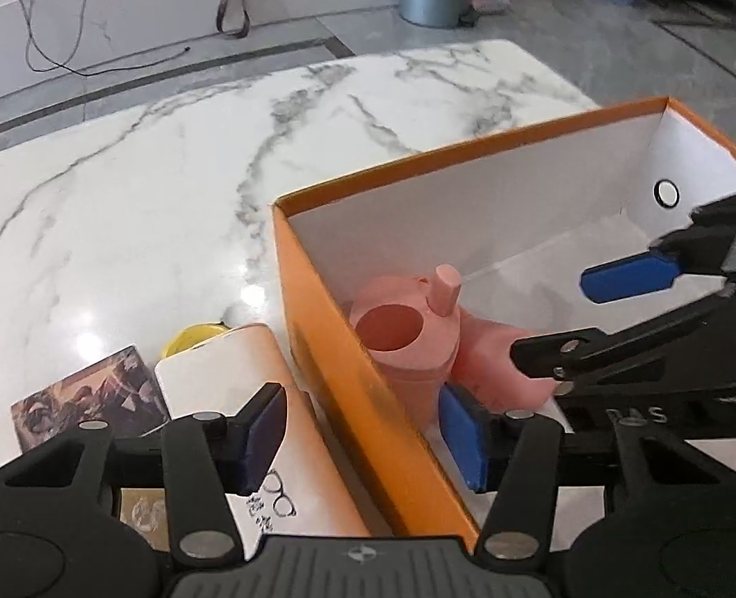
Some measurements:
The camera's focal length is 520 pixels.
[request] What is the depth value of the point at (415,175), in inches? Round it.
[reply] roughly 10 in
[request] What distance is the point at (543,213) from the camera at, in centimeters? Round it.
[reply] roughly 33 cm
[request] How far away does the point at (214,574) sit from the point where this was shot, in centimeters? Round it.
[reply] roughly 5 cm
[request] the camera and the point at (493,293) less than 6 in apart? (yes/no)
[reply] no
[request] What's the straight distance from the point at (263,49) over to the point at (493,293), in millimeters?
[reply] roughly 1395 mm
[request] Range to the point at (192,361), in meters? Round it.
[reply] roughly 0.23 m
